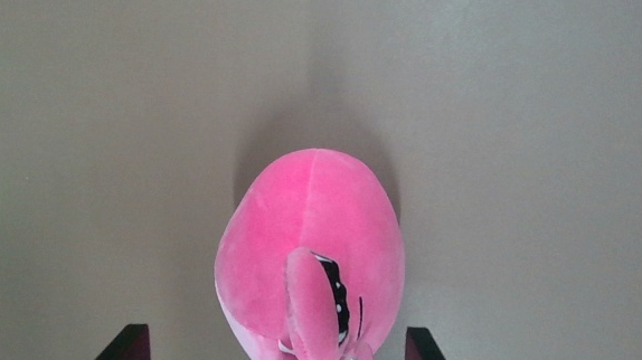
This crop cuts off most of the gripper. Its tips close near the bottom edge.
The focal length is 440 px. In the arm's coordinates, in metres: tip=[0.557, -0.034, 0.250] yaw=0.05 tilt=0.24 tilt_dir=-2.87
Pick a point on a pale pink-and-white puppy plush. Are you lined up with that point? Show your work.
Pale pink-and-white puppy plush: pixel (310, 258)
Where the gripper would land: (307, 302)
Error right in the picture ≈ -0.003 m
Error up in the picture ≈ 0.016 m
Picture right, in the arm's axes = (cos(yaw), sin(yaw)) = (cos(0.05), sin(0.05)) = (0.999, 0.050)
Picture up, in the arm's axes = (-sin(yaw), cos(yaw)) = (-0.050, 0.999)
Move = error right × picture right + error up × picture up = -0.003 × (0.999, 0.050) + 0.016 × (-0.050, 0.999) = (-0.004, 0.016) m
Goal = tip + move = (0.557, -0.034) + (-0.004, 0.016) = (0.553, -0.018) m
Distance to move = √((-0.004)² + 0.016²) = 0.016 m
Lined up (within 0.02 m)? 0.016 < 0.02, so yes
